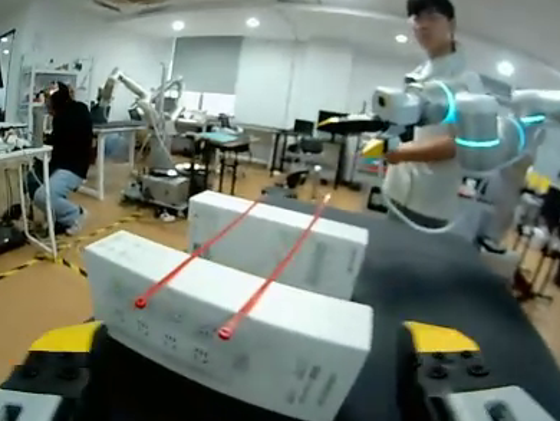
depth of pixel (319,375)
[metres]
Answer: Somewhere near 0.22 m.
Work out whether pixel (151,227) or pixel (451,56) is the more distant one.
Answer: Pixel (151,227).
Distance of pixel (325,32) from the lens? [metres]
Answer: Approximately 4.14 m.
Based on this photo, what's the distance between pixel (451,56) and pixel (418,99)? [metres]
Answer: That's roughly 0.51 m.
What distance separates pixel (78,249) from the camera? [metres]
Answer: Looks like 1.78 m.
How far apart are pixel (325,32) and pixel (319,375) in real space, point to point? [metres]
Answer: I get 4.93 m.
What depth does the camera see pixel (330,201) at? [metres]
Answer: It's 3.98 m away.
